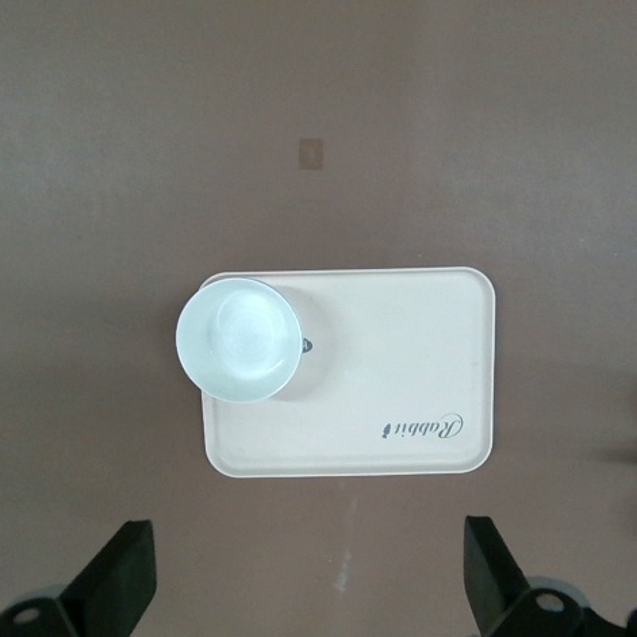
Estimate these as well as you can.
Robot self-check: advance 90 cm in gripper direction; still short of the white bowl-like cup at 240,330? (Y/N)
N
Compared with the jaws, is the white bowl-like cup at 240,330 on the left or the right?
left
